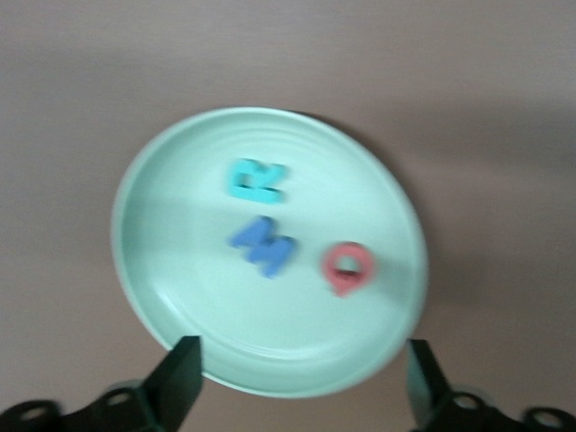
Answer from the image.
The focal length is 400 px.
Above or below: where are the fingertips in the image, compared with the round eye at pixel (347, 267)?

below

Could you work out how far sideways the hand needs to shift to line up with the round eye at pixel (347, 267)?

right by 0.022 metres

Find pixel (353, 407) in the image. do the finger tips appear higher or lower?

higher

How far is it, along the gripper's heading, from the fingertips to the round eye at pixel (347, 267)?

roughly 0.101 metres

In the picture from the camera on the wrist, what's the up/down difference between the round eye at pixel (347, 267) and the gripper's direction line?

up by 0.018 metres

